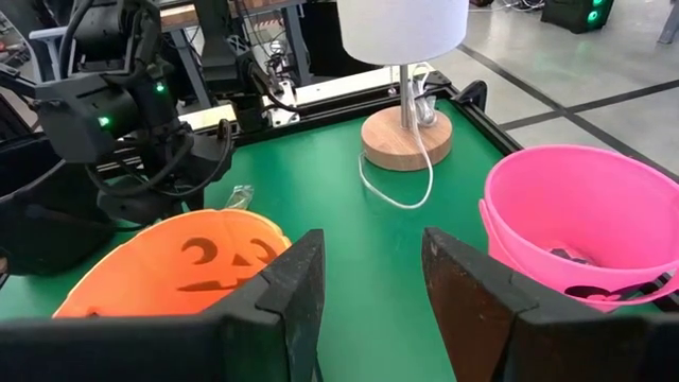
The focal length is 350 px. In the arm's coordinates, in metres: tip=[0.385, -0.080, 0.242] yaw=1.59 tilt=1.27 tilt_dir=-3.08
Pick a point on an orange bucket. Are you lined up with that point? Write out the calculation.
Orange bucket: pixel (189, 259)
Where the gripper would land if it went straight down: below the picture
Error right in the picture ≈ -0.173 m
Error up in the picture ≈ 0.141 m
Picture right, in the arm's axes = (cos(yaw), sin(yaw)) = (cos(1.59), sin(1.59)) = (-0.019, 1.000)
Picture up, in the arm's axes = (-sin(yaw), cos(yaw)) = (-1.000, -0.019)
Move = error right * picture right + error up * picture up = -0.173 * (-0.019, 1.000) + 0.141 * (-1.000, -0.019) = (-0.138, -0.176) m
New position = tip + move = (0.385, -0.080) + (-0.138, -0.176) = (0.247, -0.256) m
Distance to move = sqrt((-0.138)^2 + (-0.176)^2) = 0.224 m
Lined up (within 0.02 m)? 0.224 >= 0.02, so no
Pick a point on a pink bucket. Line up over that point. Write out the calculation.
Pink bucket: pixel (578, 205)
Where the gripper would land if it went straight down: below the picture
Error right in the picture ≈ 0.208 m
Error up in the picture ≈ 0.184 m
Picture right, in the arm's axes = (cos(yaw), sin(yaw)) = (cos(1.59), sin(1.59)) = (-0.019, 1.000)
Picture up, in the arm's axes = (-sin(yaw), cos(yaw)) = (-1.000, -0.019)
Move = error right * picture right + error up * picture up = 0.208 * (-0.019, 1.000) + 0.184 * (-1.000, -0.019) = (-0.188, 0.205) m
New position = tip + move = (0.385, -0.080) + (-0.188, 0.205) = (0.197, 0.125) m
Distance to move = sqrt((-0.188)^2 + 0.205^2) = 0.278 m
Lined up before the move (within 0.02 m)? 0.278 >= 0.02, so no
